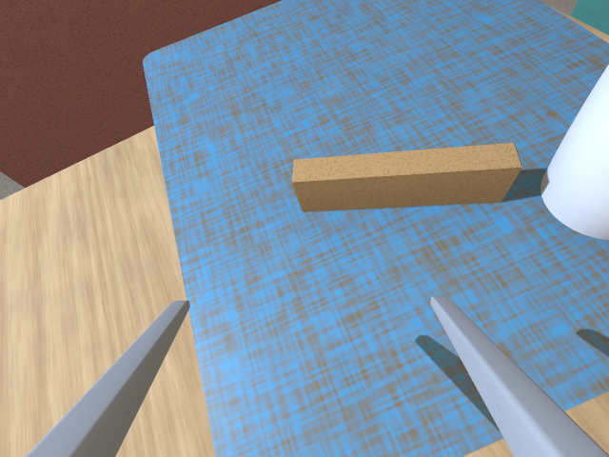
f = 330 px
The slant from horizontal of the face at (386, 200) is 90°.
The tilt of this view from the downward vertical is 31°.
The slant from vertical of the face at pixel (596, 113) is 2°.
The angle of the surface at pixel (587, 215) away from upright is 5°.
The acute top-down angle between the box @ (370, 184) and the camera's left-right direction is 3°.
